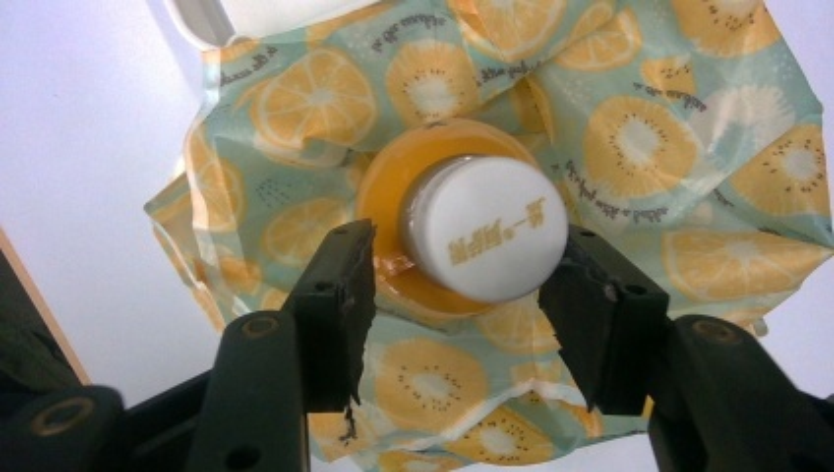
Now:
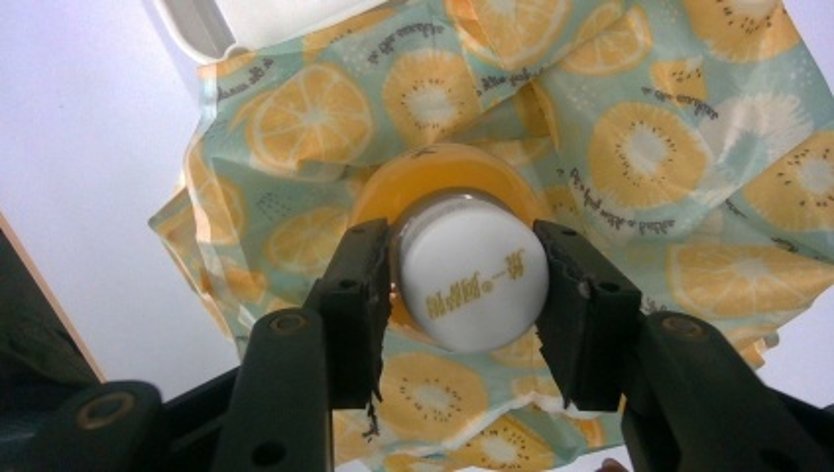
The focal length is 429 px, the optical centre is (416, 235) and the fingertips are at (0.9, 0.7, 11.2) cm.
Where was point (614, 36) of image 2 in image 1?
[606, 35]
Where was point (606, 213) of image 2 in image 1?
[601, 203]
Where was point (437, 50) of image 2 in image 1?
[439, 41]
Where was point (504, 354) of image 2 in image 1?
[504, 340]
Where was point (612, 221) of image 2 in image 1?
[607, 211]
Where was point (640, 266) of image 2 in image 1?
[636, 252]
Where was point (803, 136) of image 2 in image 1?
[786, 127]
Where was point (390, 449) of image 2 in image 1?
[385, 444]
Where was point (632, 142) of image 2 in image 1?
[625, 134]
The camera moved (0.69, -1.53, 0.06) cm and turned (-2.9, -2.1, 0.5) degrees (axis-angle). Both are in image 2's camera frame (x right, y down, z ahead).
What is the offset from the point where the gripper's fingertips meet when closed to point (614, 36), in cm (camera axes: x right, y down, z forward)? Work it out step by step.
Match in image 1: (606, 35)
Lens distortion: small
With the camera's turn undone = (606, 35) rotated by (2.9, 2.1, -0.5) degrees = (628, 2)
Parallax in y = 2 − 36 = -34 px
Pixels from centre = 2 − 235 = -233 px
Depth = (focal length × move down − pixels from centre × move ahead) ÷ parallax = (429 × (-1.53) − (-233) × 0.06) ÷ (-34) = (-656.37 − (-13.98)) ÷ (-34) = -642.39 ÷ (-34) = 18.9 cm
Right of the camera ≈ 8.8 cm
Down from the camera ≈ -8.9 cm
Offset = (right, down, depth) − fingertips = (8.8, -8.9, 18.9) − (0.9, 0.7, 11.2) = (7.9, -9.6, 7.7) cm
Is that point where the fingertips would close? no
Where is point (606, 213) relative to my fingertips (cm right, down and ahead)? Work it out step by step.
Match in image 1: (601, 203)
Lens distortion: small
With the camera's turn undone = (601, 203) rotated by (2.9, 2.1, -0.5) degrees = (621, 179)
Parallax in y = 179 − 213 = -34 px
Pixels from centre = 179 − 235 = -56 px
Depth = (focal length × move down − pixels from centre × move ahead) ÷ parallax = (429 × (-1.53) − (-56) × 0.06) ÷ (-34) = (-656.37 − (-3.36)) ÷ (-34) = -653.01 ÷ (-34) = 19.2 cm
Right of the camera = (x − centre x) × depth ÷ focal length = (606 − 416) × 19.2 ÷ 429 = 8.5 cm
Down from the camera = (y − centre y) × depth ÷ focal length = (213 − 235) × 19.2 ÷ 429 = -1.0 cm
Offset = (right, down, depth) − fingertips = (8.5, -1.0, 19.2) − (0.9, 0.7, 11.2) = (7.6, -1.7, 8.0) cm
Is that point where the fingertips would close? no
